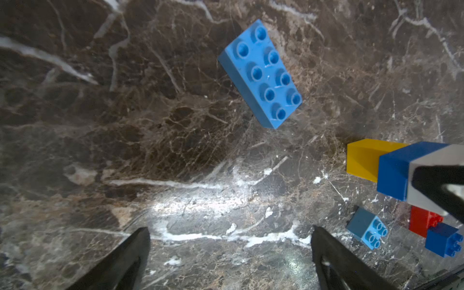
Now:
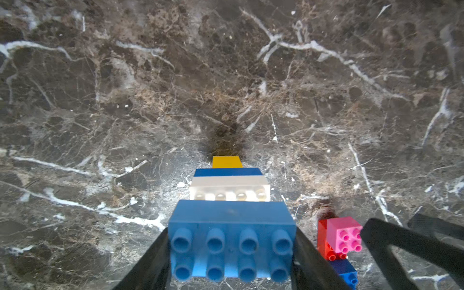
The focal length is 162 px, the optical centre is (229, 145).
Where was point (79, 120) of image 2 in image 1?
[215, 110]
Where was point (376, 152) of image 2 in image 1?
[449, 121]
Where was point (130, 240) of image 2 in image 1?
[260, 266]
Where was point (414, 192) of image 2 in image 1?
out of view
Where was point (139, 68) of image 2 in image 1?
[291, 37]
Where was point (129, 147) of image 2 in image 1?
[271, 141]
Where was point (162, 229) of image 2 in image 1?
[294, 240]
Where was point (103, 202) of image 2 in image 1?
[233, 224]
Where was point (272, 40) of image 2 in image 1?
[400, 14]
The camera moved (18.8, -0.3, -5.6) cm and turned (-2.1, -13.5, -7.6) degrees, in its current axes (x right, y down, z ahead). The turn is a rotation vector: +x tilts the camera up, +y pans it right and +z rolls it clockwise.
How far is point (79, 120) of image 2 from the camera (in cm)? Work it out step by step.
Same point in image 1: (215, 110)
Lens distortion: small
With the camera's turn undone = (215, 110) rotated by (2.1, 13.5, 7.6) degrees = (259, 104)
Shift in x = 259 - 79 = 180 px
Pixels from centre = 259 - 229 = 30 px
Depth = (focal length × move right - pixels from centre × move ahead) / shift = (162 × 18.8 - 30 × (-5.6)) / 180 = (3045.6 - (-168)) / 180 = 3213.6 / 180 = 17.9 cm
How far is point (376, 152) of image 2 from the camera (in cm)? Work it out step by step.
Same point in image 1: (449, 121)
Lens distortion: small
With the camera's turn undone = (449, 121) rotated by (2.1, 13.5, 7.6) degrees = (618, 149)
Shift in x = 618 - 376 = 242 px
Pixels from centre = 618 - 229 = 389 px
Depth = (focal length × move right - pixels from centre × move ahead) / shift = (162 × 18.8 - 389 × (-5.6)) / 242 = (3045.6 - (-2178.4)) / 242 = 5224 / 242 = 21.6 cm
